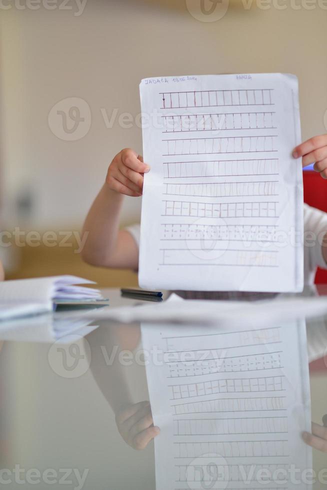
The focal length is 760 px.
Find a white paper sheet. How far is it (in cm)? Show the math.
Pixel: (221, 184)
Edge pixels: (220, 75), (223, 289)
Apparent size = √((223 − 220)² + (289 − 75)²) = 214 px
Physical size ≈ 29.9 cm
Depth = focal length × physical size ÷ apparent size = 760 × 29.9 ÷ 214 = 106.2 cm
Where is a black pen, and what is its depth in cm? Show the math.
Pixel: (141, 292)
Edge pixels: (120, 291), (162, 294)
Apparent size = √((162 − 120)² + (294 − 291)²) = 42 px
Physical size ≈ 6.1 cm
Depth = focal length × physical size ÷ apparent size = 760 × 6.1 ÷ 42 = 110.4 cm
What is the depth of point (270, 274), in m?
1.03
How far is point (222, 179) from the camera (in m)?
1.06
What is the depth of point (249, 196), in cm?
105.8
